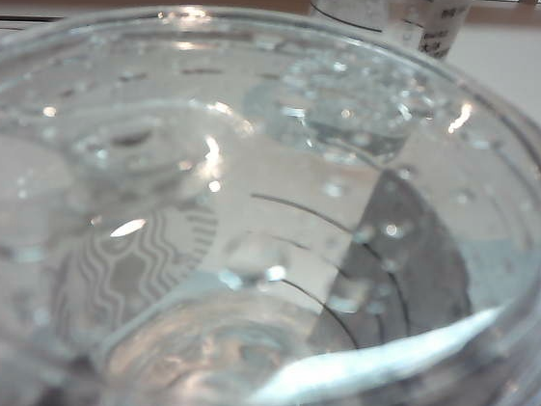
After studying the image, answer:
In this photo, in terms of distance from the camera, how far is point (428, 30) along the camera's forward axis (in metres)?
0.198

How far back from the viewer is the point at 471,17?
530mm

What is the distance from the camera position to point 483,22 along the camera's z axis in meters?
0.522

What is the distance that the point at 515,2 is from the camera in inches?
23.83

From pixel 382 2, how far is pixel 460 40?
0.315m

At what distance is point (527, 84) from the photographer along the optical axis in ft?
1.258

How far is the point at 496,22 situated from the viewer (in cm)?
52.8

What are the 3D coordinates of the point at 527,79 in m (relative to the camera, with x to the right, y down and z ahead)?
(0.230, -0.111, 0.391)

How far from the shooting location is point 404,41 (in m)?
0.203

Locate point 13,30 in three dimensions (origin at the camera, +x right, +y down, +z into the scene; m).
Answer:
(-0.209, -0.141, 0.357)

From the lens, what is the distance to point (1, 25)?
14.11 inches

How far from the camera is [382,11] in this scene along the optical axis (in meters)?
0.193

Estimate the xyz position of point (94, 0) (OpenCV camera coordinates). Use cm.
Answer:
(-17.3, -19.9, 43.1)
